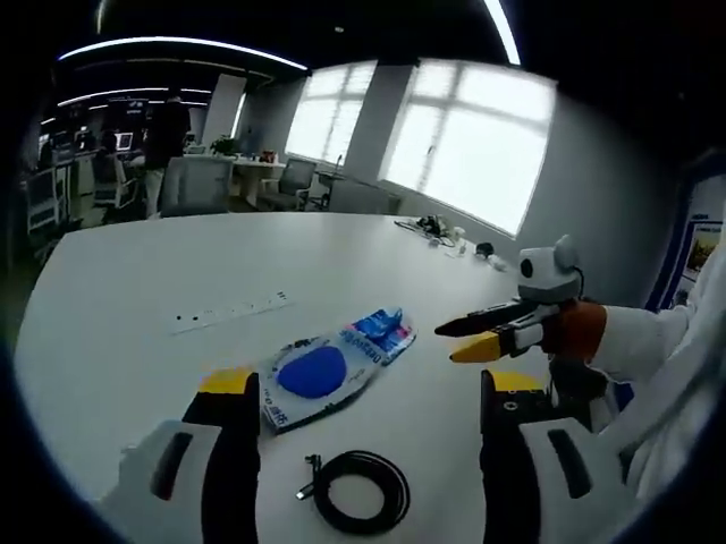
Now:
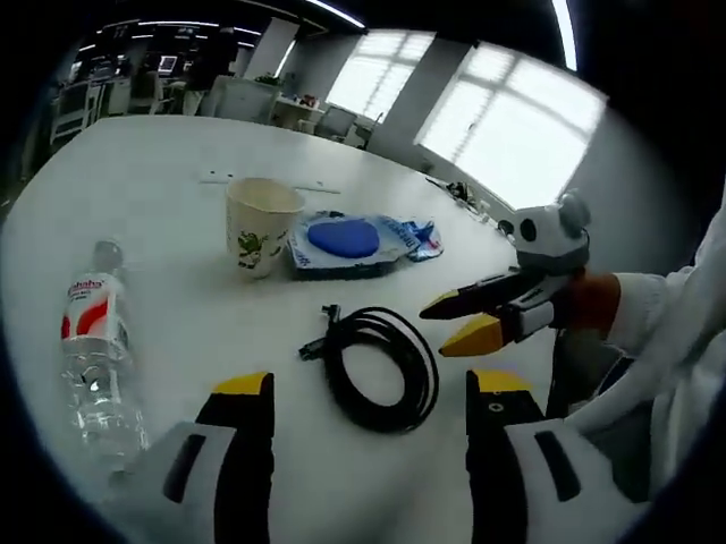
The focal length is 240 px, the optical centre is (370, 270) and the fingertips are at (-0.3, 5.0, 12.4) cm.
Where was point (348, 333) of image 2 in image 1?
[331, 472]
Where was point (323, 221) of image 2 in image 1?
[291, 358]
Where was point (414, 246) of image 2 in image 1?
[381, 360]
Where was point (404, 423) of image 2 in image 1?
[384, 527]
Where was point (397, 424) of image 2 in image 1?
[379, 528]
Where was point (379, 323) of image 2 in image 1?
[357, 461]
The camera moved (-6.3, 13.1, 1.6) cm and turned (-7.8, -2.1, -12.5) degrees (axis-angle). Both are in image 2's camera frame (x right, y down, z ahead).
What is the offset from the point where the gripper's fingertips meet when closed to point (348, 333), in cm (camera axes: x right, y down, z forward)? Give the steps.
In image 1: (331, 472)
Lens distortion: too large to triangulate
Depth: about 20.7 cm
Right of the camera: about -1.9 cm
Down from the camera: about 5.7 cm
Offset = (right, down, depth) - fingertips = (-1.9, 5.7, 20.7) - (-0.3, 5.0, 12.4) = (-1.6, 0.7, 8.3) cm
Between the fingers? no
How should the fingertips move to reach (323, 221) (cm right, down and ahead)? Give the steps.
In image 1: (291, 358)
Lens distortion: too large to triangulate
Depth: about 33.3 cm
Right of the camera = (x - centre x) * depth / focal length = (323 - 370) * 33.3 / 240 = -6.5 cm
Down from the camera = (y - centre y) * depth / focal length = (221 - 270) * 33.3 / 240 = -6.8 cm
Offset = (right, down, depth) - fingertips = (-6.5, -6.8, 33.3) - (-0.3, 5.0, 12.4) = (-6.2, -11.8, 20.9) cm
Between the fingers? no
